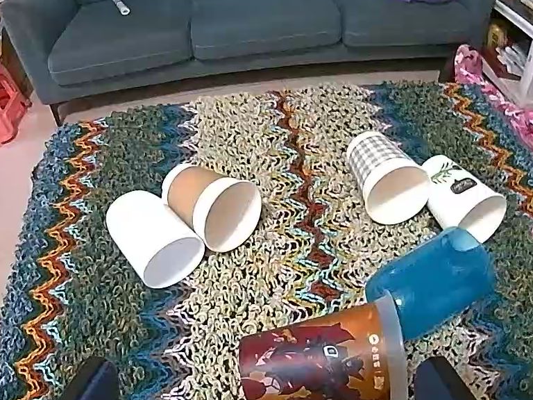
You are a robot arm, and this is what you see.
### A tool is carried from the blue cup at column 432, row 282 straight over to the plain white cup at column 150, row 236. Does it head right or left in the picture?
Left

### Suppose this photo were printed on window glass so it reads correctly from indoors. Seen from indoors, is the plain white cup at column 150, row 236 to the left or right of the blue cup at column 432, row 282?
Left

